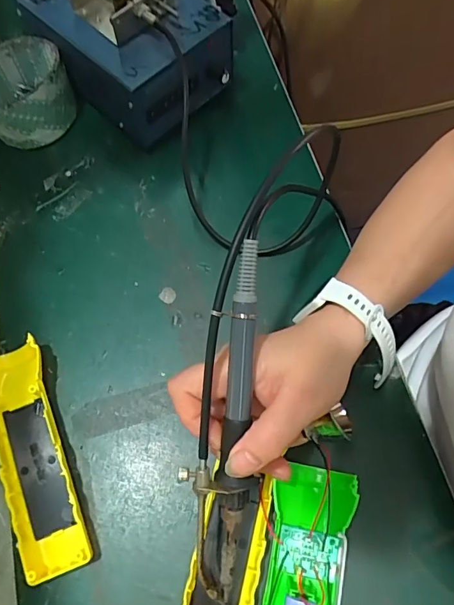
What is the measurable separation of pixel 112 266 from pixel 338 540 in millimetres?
266

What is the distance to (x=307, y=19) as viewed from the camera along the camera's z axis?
0.559m

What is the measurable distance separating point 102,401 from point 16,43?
343 mm

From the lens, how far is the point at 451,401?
0.932 ft

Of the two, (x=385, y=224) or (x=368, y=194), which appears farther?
(x=368, y=194)

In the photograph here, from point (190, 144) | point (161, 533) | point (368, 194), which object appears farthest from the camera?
point (368, 194)

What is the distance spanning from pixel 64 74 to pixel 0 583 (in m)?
0.420

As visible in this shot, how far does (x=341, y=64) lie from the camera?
0.685 meters

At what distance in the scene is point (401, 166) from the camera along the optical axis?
2.637 ft

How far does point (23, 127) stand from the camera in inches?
16.13

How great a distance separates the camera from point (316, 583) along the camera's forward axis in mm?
259

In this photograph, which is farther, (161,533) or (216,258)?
(216,258)

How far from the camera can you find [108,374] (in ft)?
1.117

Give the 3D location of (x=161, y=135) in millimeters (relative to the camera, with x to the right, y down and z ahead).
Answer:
(-61, -152, 417)

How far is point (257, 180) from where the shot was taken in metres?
0.424

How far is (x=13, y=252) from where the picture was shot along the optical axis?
1.268 ft

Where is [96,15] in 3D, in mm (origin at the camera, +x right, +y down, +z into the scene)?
(-113, -246, 397)

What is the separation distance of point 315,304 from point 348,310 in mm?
21

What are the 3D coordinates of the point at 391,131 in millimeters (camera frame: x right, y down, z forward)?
(261, -271, 743)

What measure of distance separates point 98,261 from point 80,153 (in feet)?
0.404

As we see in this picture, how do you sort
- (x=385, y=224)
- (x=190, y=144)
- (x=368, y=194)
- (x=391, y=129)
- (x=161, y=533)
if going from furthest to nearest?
(x=368, y=194) → (x=391, y=129) → (x=190, y=144) → (x=385, y=224) → (x=161, y=533)

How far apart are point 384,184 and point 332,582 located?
71.7 centimetres

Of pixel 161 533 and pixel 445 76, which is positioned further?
pixel 445 76
